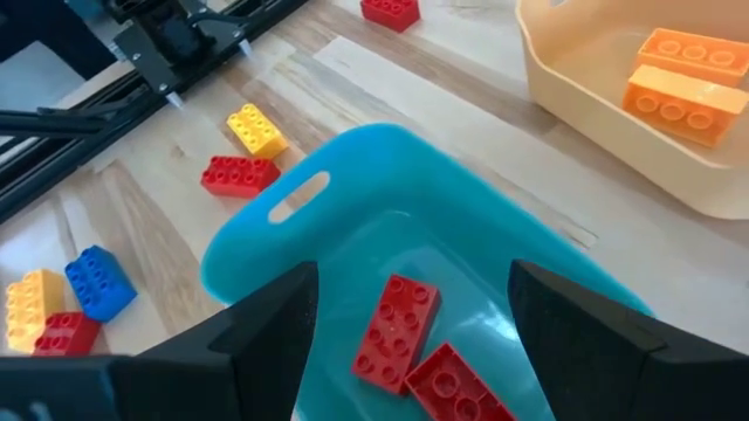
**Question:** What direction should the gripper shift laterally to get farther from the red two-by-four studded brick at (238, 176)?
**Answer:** right

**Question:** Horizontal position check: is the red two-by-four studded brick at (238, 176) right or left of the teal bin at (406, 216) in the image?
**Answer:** left

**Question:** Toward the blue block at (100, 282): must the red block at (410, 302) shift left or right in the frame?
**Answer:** left

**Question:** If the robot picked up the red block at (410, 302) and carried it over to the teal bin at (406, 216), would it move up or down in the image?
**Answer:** up

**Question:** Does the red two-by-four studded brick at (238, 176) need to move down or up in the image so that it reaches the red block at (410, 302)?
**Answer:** down

